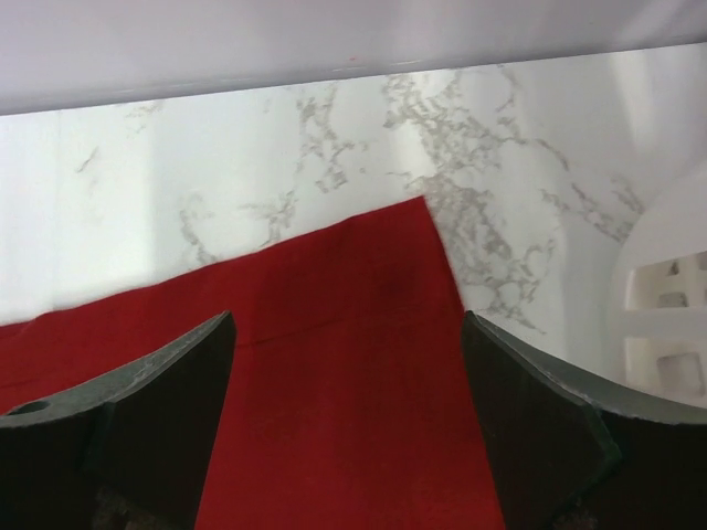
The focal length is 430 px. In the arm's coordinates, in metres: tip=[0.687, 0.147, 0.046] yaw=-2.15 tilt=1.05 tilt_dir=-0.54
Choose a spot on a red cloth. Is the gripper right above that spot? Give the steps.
Red cloth: at (349, 427)
Where the gripper would land: (350, 329)
Gap right in the image ≈ -0.001 m
Gap up in the image ≈ -0.037 m
Image right, in the arm's axes = (cos(yaw), sin(yaw)) = (cos(-2.15), sin(-2.15)) = (-0.547, -0.837)
Image up, in the arm's axes = (-sin(yaw), cos(yaw)) = (0.837, -0.547)
Move = gap right × image right + gap up × image up = -0.001 × (-0.547, -0.837) + (-0.037) × (0.837, -0.547) = (-0.030, 0.021) m
Goal = tip + move = (0.687, 0.147) + (-0.030, 0.021) = (0.657, 0.168) m
Length of the move = √((-0.030)² + 0.021²) = 0.037 m
Lined up (within 0.02 m)? 0.037 ≥ 0.02, so no
